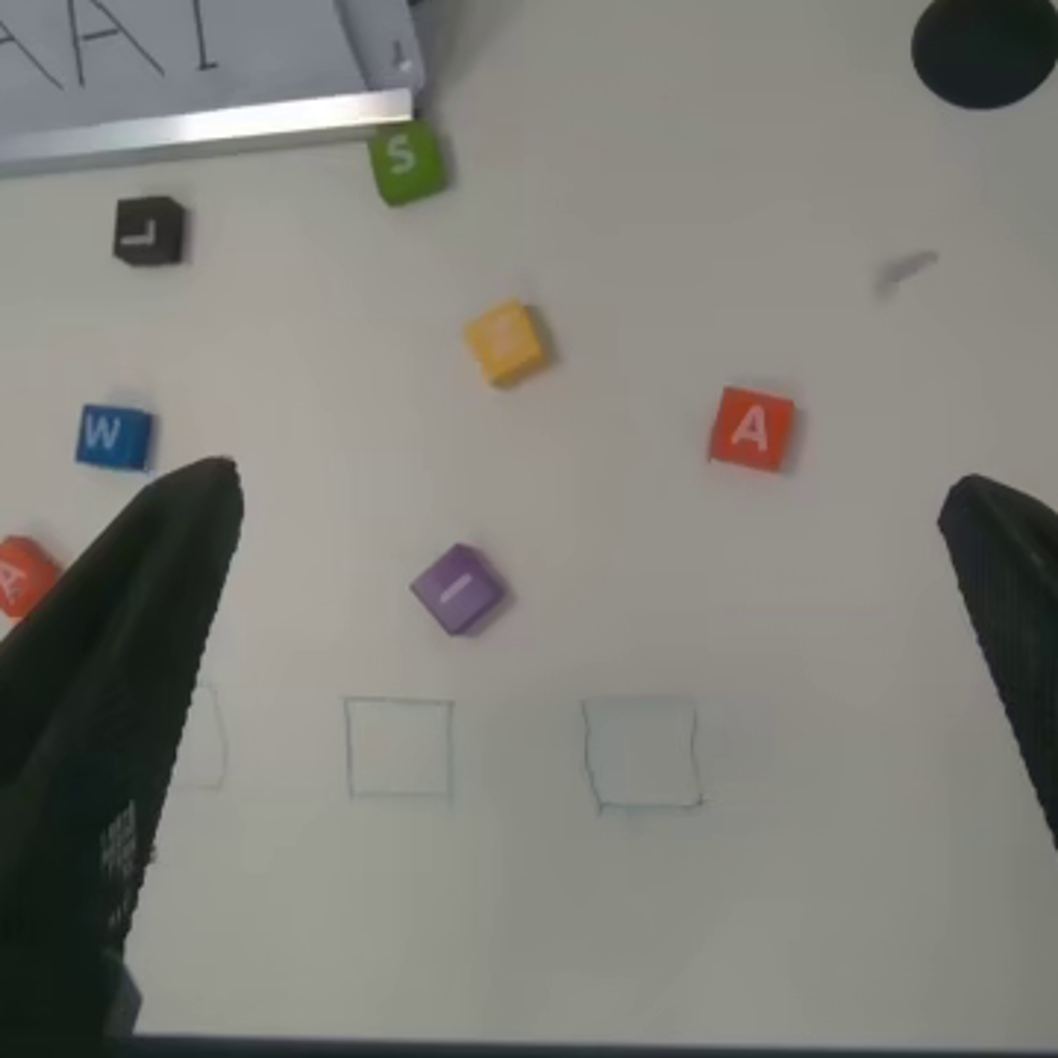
**Question:** In 'from the camera, the green square is on the ___ of the blue block seen at (116, 427)', which option is incorrect, right or left?
**Answer:** left

**Question:** Pushing the green square away from the blue block seen at (116, 427): left or right, camera view?
**Answer:** right

**Question:** Suppose the picture is drawn on a screen starting at its top row. Which shows up first, the yellow block seen at (501, 336) or the green square?
**Answer:** the green square

**Question:** In top-left-origin pixel coordinates, is the y of the blue block seen at (116, 427) minus the y of the green square positive or negative?
**Answer:** positive

